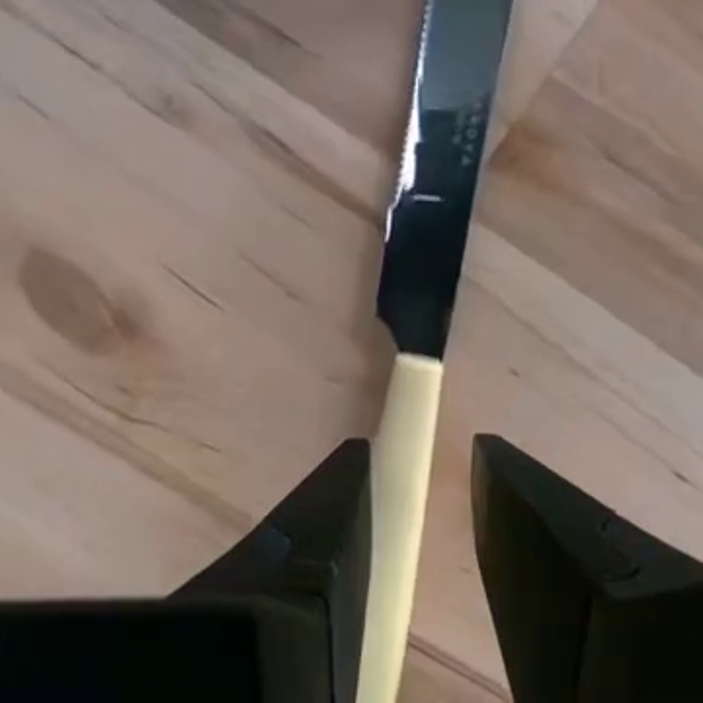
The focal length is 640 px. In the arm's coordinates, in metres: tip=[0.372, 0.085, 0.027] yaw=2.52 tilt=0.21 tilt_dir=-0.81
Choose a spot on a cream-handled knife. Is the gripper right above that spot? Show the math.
Cream-handled knife: at (409, 450)
Spot straight below the gripper: (432, 409)
Gap right in the picture ≈ -0.004 m
Gap up in the picture ≈ -0.009 m
Picture right, in the arm's axes = (cos(yaw), sin(yaw)) = (cos(2.52), sin(2.52)) = (-0.813, 0.582)
Picture up, in the arm's axes = (-sin(yaw), cos(yaw)) = (-0.582, -0.813)
Move = gap right × picture right + gap up × picture up = -0.004 × (-0.813, 0.582) + (-0.009) × (-0.582, -0.813) = (0.008, 0.005) m
Goal = tip + move = (0.372, 0.085) + (0.008, 0.005) = (0.380, 0.090) m
Distance to move = √(0.008² + 0.005²) = 0.009 m
Lined up (within 0.02 m)? 0.009 < 0.02, so yes
